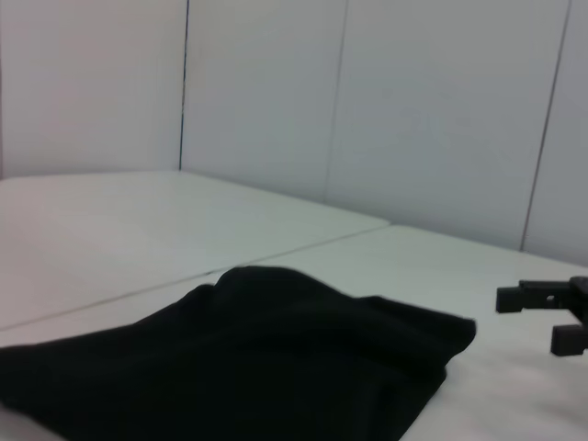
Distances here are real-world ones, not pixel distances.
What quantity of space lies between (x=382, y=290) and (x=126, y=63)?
79.5 cm

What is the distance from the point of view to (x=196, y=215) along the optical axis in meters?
0.90

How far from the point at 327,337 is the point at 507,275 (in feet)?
1.28

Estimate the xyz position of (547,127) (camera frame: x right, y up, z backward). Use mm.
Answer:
(406, 152, -884)

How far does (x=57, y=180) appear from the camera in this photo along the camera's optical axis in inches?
41.58

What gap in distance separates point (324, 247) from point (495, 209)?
33.4cm

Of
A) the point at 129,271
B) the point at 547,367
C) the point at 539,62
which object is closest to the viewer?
the point at 547,367

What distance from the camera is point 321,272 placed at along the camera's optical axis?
684mm

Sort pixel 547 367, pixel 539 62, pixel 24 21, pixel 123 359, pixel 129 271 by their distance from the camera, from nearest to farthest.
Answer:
pixel 123 359, pixel 547 367, pixel 129 271, pixel 539 62, pixel 24 21

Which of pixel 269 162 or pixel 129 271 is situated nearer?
pixel 129 271

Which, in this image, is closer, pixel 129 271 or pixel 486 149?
pixel 129 271

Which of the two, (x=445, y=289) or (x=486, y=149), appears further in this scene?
(x=486, y=149)

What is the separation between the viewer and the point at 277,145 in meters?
1.17

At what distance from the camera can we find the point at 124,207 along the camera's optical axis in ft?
2.97

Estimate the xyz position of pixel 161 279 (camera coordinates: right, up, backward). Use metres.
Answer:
(-0.134, -0.059, -0.596)

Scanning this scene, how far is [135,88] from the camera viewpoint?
1.19 metres

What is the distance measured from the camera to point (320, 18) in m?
1.08

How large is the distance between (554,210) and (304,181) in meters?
0.47

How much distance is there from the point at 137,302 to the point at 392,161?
633 mm

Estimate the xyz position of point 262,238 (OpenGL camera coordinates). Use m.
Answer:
(-0.037, -0.021, -0.809)

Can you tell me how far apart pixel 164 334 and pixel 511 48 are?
73.2 cm

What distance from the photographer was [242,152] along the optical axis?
4.001 ft

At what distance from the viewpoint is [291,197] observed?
3.755 ft
